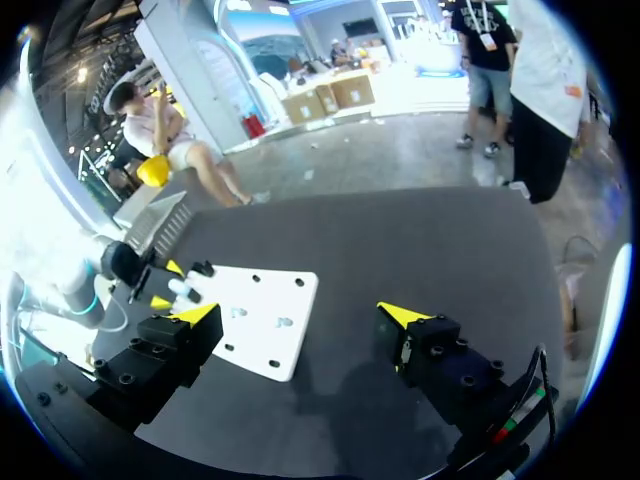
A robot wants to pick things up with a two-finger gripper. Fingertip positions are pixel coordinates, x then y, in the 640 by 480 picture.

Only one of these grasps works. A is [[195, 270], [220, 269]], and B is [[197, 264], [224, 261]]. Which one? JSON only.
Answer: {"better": "A", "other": "slips"}

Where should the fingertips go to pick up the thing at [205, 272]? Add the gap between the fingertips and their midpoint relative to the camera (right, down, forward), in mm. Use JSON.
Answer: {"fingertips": [[203, 282], [212, 261]], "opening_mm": 50, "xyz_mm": [-198, 77, 385]}

